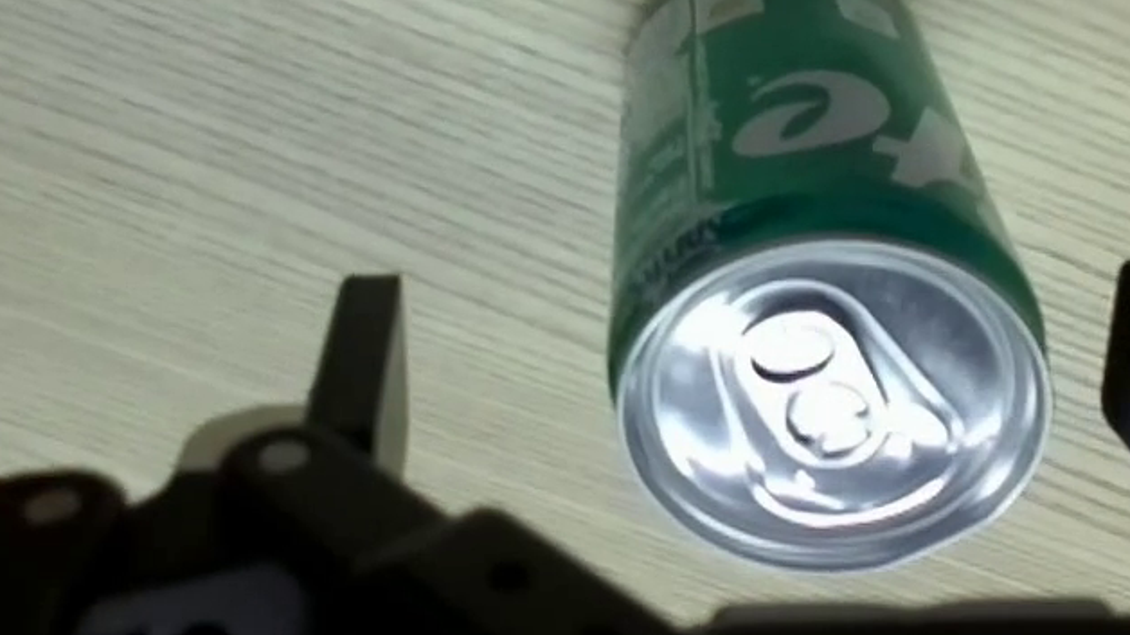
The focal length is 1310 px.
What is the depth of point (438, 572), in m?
0.090
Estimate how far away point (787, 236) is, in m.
0.157
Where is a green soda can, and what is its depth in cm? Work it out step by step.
Pixel: (830, 373)
Opposite edges: (615, 284), (1004, 232)
Span in pixels = √((1004 − 615)² + (284 − 232)²) = 392 px
True span ≈ 4.9 cm
Depth = focal length × true span / span in pixels = 1310 × 4.9 / 392 = 16.4 cm
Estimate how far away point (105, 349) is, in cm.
30.5
